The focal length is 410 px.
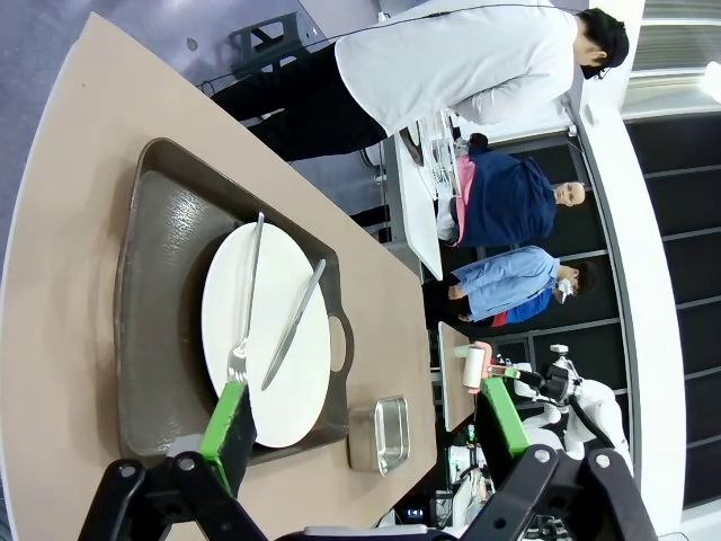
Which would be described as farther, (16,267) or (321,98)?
(321,98)

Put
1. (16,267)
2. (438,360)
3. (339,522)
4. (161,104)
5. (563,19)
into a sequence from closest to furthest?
(16,267) → (161,104) → (339,522) → (563,19) → (438,360)

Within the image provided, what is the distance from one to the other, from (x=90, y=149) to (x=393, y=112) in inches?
35.87

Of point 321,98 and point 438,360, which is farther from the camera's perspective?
point 438,360

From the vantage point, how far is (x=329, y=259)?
23.86 inches

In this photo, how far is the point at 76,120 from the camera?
253mm

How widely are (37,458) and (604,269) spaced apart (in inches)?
185.78

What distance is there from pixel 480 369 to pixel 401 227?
21.82 inches

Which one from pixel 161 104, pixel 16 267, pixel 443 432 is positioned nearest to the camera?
pixel 16 267

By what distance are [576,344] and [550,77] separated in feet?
12.084

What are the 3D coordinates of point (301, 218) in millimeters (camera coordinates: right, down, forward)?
(-87, -87, 598)

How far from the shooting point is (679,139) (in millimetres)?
3643

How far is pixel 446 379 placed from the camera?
207.3cm

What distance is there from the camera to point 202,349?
366 millimetres

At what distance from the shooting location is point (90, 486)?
22.0 centimetres

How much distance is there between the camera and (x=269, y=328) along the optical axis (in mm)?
461

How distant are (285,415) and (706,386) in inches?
196.07

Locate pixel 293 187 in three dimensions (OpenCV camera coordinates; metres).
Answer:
(-0.098, -0.132, 0.588)

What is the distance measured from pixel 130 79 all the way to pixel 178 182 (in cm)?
11.4

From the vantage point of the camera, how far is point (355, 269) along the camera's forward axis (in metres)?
0.776

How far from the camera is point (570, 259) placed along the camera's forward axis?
161.65 inches

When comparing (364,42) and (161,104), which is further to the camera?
(364,42)

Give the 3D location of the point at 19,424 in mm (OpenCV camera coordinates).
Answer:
(-216, 94, 182)
